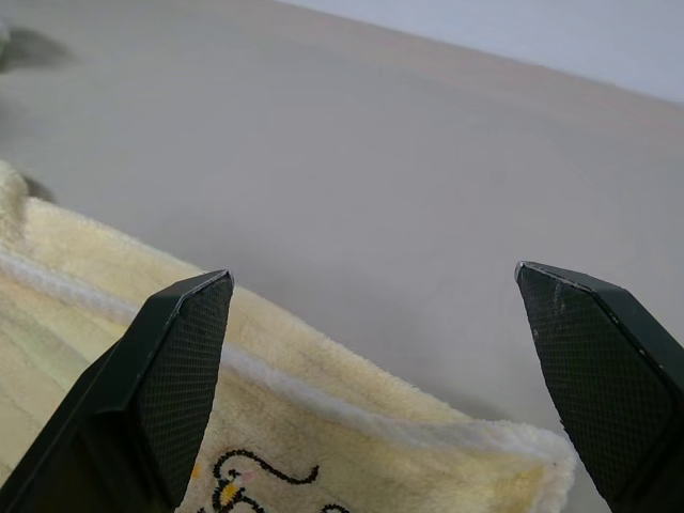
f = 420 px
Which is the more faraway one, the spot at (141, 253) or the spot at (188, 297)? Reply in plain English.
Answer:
Between the spot at (141, 253) and the spot at (188, 297), the more distant from the lens is the spot at (141, 253).
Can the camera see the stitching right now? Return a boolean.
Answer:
True
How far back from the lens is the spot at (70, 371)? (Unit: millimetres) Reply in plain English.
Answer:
The picture puts the spot at (70, 371) at a depth of 157 millimeters.
